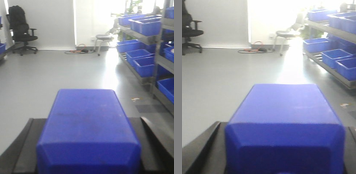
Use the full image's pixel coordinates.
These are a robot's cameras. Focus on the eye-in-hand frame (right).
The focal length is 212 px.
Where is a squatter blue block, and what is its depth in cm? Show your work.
Position in the image: (285, 127)
Opposite edges: (226, 144), (344, 144)
Size in pixels = 344 - 226 = 118 px
True size: about 4.2 cm
Depth = focal length * true size / size in pixels = 212 * 4.2 / 118 = 7.5 cm
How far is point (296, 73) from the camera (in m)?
3.264
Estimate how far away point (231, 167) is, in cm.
7.6
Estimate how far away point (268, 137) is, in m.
0.072
